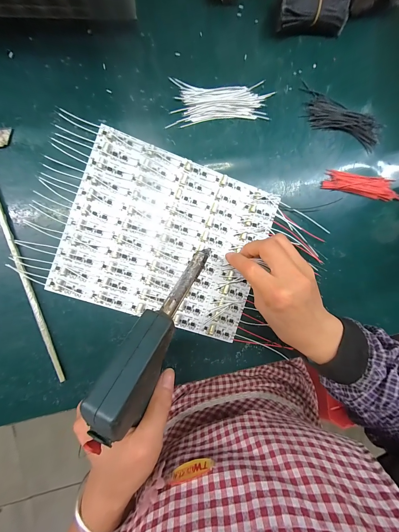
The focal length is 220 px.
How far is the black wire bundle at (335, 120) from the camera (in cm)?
29.2
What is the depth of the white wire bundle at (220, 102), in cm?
27.0
